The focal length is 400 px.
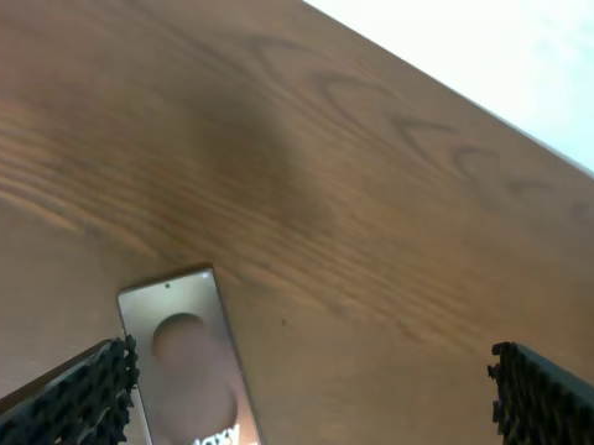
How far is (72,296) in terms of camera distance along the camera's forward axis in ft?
1.018

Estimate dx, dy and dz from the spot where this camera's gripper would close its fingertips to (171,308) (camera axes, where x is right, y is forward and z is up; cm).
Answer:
(-10.4, 23.0, -3.4)

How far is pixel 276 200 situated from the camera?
39.8cm

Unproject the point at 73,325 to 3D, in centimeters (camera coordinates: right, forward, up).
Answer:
(-16.4, 30.5, -7.6)

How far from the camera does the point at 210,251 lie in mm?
359

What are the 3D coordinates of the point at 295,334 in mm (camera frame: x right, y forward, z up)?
(-1, 367, -102)

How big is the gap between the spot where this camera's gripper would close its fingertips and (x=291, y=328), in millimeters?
280

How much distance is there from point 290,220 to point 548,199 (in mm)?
421

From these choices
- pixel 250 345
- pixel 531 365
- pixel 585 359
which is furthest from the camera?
pixel 585 359

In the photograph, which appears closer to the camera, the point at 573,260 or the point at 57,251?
the point at 57,251

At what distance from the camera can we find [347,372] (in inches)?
14.80

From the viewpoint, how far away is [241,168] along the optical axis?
0.393m

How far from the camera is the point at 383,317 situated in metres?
0.407

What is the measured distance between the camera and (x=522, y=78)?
0.509m

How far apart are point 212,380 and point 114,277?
0.367ft

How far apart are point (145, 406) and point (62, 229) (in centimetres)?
14.9

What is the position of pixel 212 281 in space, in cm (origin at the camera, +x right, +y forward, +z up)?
(-7.0, 34.1, -4.9)

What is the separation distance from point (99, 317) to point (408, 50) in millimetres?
465

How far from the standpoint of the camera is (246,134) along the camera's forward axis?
40.6 centimetres

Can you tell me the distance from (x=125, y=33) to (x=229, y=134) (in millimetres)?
131

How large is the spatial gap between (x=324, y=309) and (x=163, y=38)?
30.6cm

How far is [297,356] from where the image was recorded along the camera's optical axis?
36.2 centimetres

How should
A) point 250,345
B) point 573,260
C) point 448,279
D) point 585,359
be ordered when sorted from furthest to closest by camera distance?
point 573,260
point 585,359
point 448,279
point 250,345

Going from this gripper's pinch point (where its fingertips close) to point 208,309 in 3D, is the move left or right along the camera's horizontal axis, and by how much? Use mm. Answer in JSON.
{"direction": "left", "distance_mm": 78}

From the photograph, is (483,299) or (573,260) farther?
(573,260)

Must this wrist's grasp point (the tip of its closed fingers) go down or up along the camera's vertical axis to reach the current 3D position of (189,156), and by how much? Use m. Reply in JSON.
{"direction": "up", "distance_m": 0.095}

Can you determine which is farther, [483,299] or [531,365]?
[483,299]
